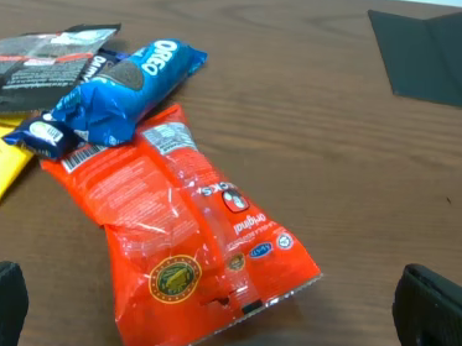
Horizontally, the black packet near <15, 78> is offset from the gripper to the left.
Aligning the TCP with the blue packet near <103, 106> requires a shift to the left.
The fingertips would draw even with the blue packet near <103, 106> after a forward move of 0.165 m.
